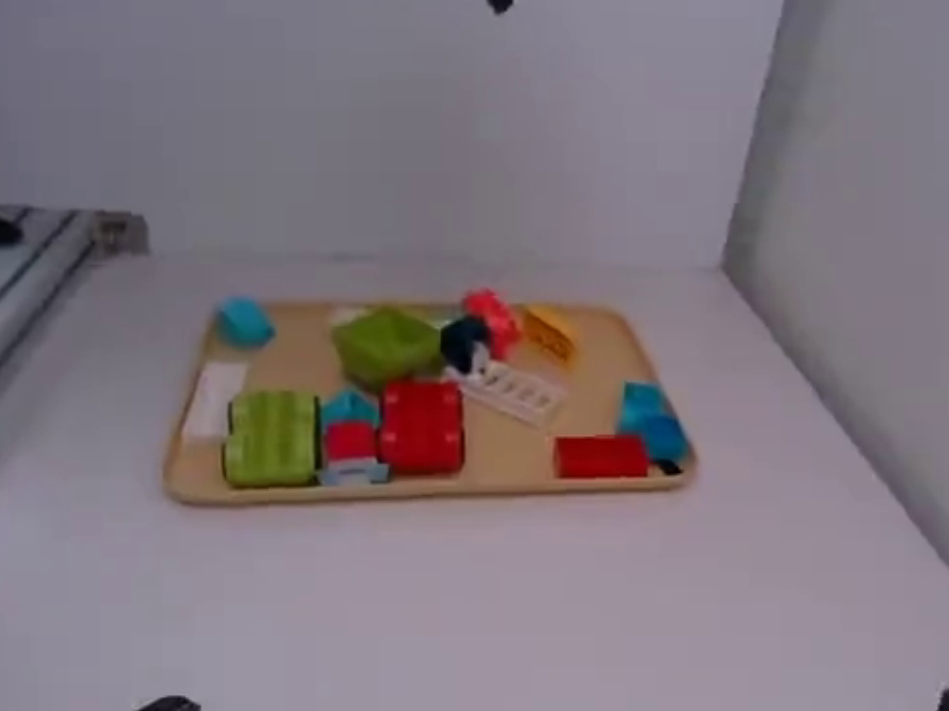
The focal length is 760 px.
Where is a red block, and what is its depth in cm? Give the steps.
Position in the image: (613, 455)
Endpoints: (555, 458), (646, 455)
Size in the image = √((646 - 555)² + (458 - 455)²) = 91 px
Real size ≈ 6.7 cm
Distance from the camera = focal length × real size / size in the image = 760 × 6.7 / 91 = 56.0 cm
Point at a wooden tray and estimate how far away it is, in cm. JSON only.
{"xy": [507, 451], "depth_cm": 56.7}
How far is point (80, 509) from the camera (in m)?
0.47
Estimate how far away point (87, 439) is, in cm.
52.5
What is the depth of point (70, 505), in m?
0.47
